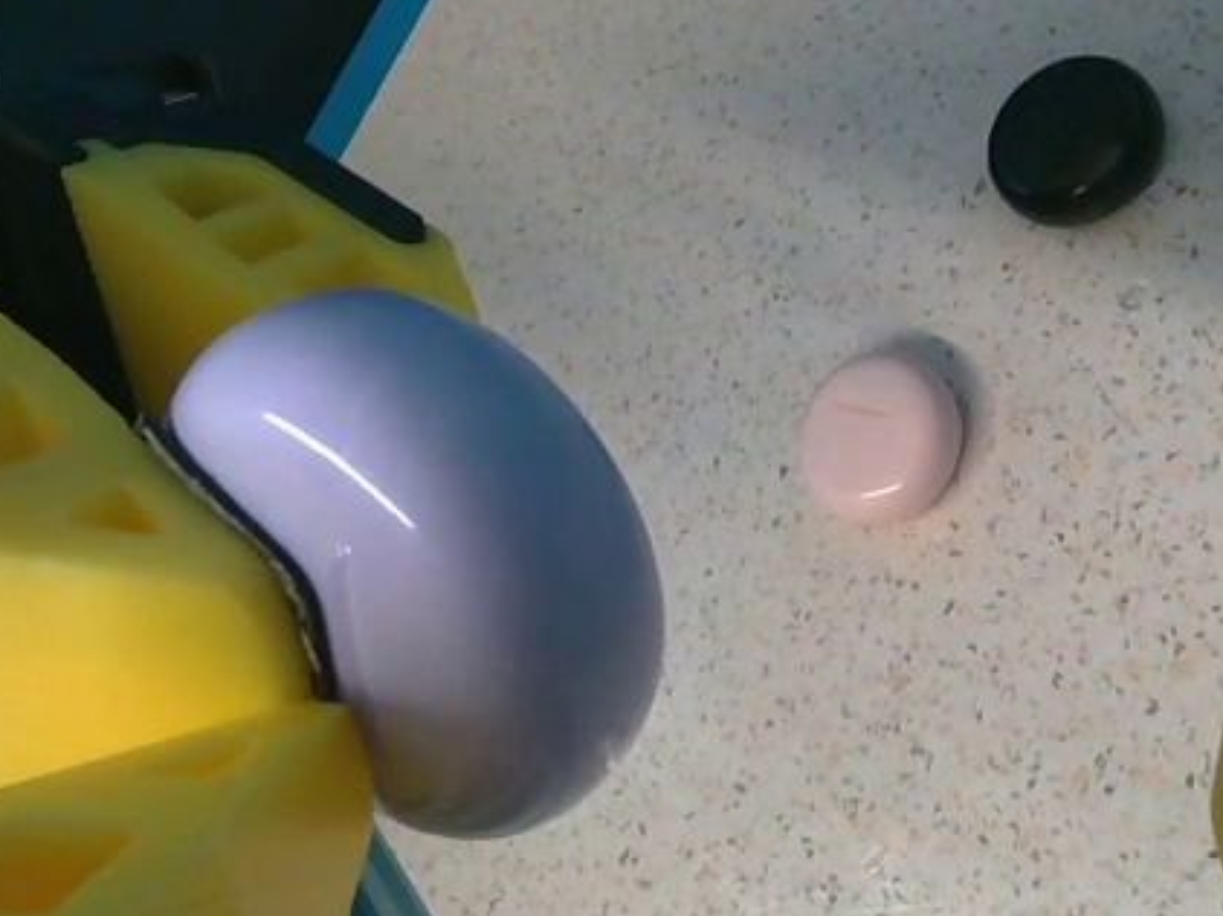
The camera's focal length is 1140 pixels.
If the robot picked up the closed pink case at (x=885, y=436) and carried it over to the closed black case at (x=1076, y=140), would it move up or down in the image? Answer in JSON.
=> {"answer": "up"}
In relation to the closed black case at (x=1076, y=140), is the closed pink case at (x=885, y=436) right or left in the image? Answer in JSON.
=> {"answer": "left"}
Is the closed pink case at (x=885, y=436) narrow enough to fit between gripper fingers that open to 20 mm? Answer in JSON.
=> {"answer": false}
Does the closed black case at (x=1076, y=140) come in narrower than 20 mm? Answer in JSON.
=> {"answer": false}
